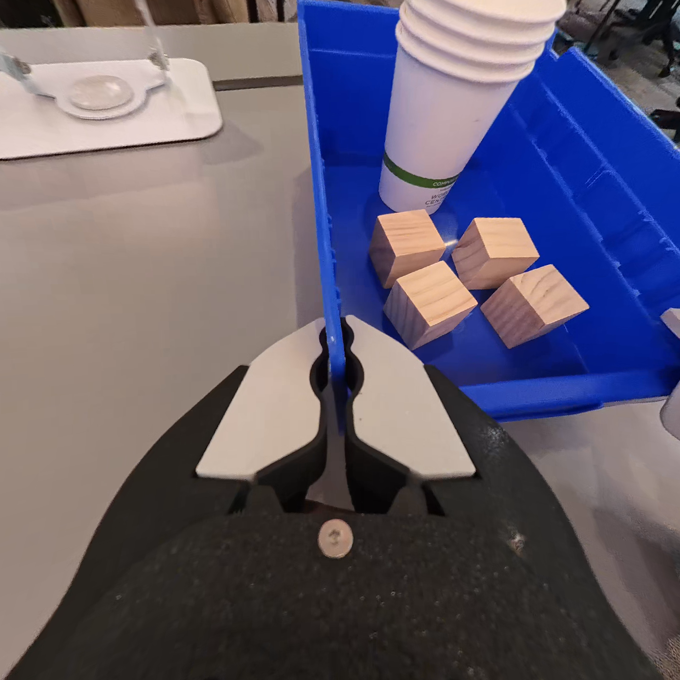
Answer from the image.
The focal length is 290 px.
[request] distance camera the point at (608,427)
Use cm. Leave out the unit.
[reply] 20.2
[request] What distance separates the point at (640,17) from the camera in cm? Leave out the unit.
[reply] 242.4
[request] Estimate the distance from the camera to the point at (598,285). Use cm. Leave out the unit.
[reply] 20.1
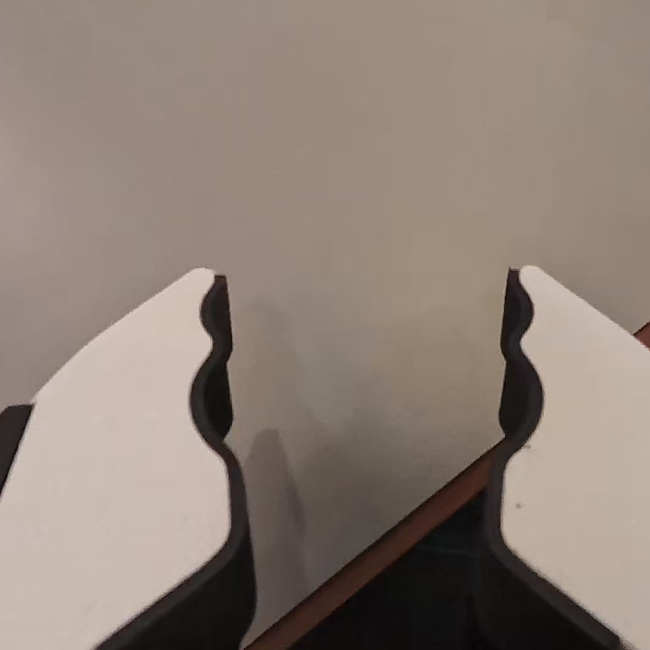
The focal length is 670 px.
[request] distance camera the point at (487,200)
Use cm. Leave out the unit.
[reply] 18.8
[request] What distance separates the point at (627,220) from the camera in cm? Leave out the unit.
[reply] 17.5
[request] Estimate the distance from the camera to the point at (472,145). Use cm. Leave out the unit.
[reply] 19.7
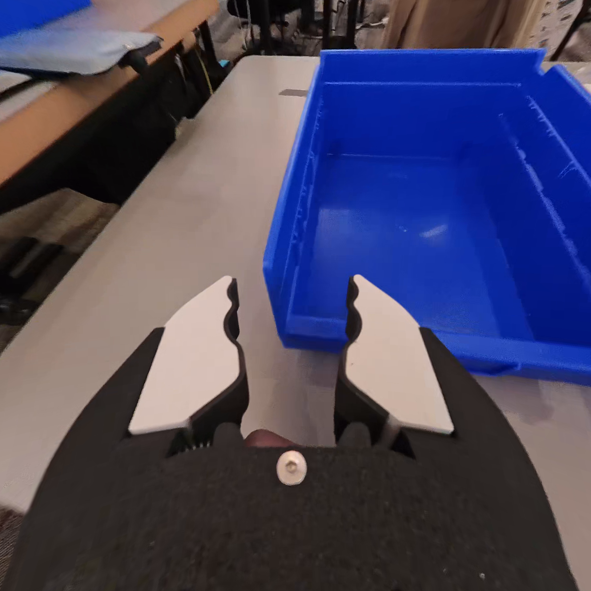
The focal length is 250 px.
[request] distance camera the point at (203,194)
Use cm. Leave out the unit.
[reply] 30.8
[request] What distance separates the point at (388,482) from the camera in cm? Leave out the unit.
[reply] 4.7
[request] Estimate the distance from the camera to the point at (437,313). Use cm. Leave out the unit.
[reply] 21.2
